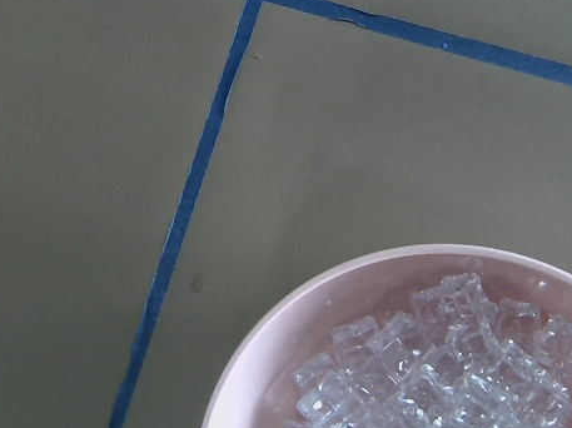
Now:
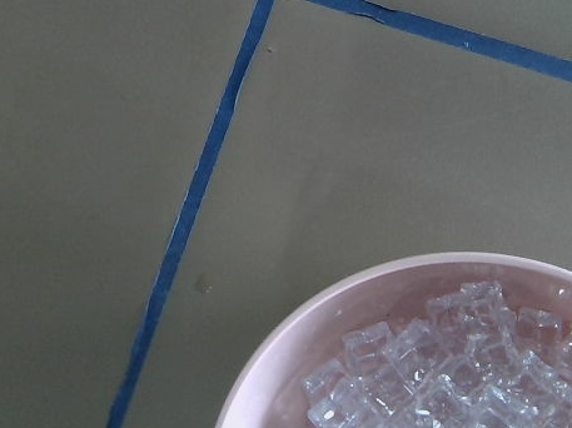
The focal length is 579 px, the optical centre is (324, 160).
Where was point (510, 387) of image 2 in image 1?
[490, 375]
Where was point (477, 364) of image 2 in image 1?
[459, 354]
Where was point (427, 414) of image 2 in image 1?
[411, 403]
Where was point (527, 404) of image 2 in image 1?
[508, 392]
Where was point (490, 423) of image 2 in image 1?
[470, 410]
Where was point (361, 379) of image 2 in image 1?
[348, 372]
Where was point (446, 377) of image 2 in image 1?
[428, 366]
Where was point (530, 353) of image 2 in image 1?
[509, 342]
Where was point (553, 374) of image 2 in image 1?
[533, 362]
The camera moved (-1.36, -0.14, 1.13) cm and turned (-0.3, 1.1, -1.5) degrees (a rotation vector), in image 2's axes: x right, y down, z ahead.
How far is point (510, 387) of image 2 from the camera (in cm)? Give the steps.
Same point in image 1: (490, 375)
Lens distortion: small
With the camera's turn undone = (490, 375) rotated by (0.3, -1.1, 1.5) degrees = (472, 375)
Disparity in x = 472 − 510 = -38 px
Pixels from centre = 472 − 324 = 148 px
Depth = (focal length × move right − pixels from centre × move ahead) ÷ disparity = (579 × (-1.36) − 148 × 1.13) ÷ (-38) = (-787.44 − 167.24) ÷ (-38) = -954.68 ÷ (-38) = 25.1 cm
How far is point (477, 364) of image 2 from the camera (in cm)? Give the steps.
Same point in image 1: (459, 354)
Lens distortion: small
With the camera's turn undone = (459, 354) rotated by (0.3, -1.1, 1.5) degrees = (442, 353)
Disparity in x = 442 − 477 = -35 px
Pixels from centre = 442 − 324 = 118 px
Depth = (focal length × move right − pixels from centre × move ahead) ÷ disparity = (579 × (-1.36) − 118 × 1.13) ÷ (-35) = (-787.44 − 133.34) ÷ (-35) = -920.78 ÷ (-35) = 26.3 cm
